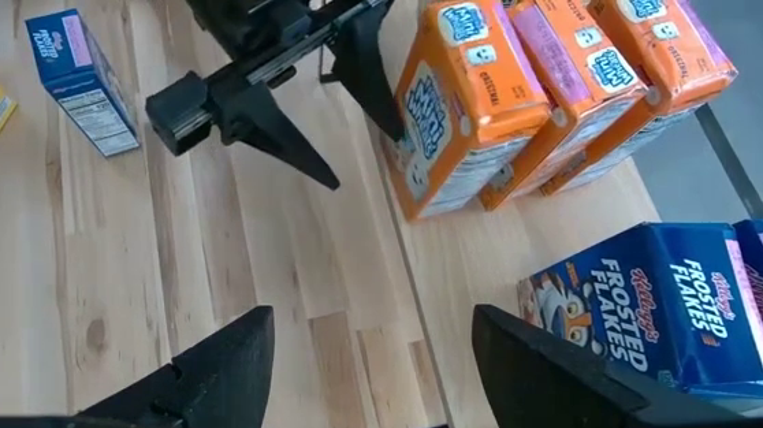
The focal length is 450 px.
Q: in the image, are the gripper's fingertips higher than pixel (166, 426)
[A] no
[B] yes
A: B
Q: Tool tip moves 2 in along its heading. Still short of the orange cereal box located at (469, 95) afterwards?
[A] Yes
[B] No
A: A
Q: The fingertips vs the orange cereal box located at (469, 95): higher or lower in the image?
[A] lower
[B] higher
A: A
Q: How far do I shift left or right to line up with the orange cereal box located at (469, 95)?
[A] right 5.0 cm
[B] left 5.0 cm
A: A
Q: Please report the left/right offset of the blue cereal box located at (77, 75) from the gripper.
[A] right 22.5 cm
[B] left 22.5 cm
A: B
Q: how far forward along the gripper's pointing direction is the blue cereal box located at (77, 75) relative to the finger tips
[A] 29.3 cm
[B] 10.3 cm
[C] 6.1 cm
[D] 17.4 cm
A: A
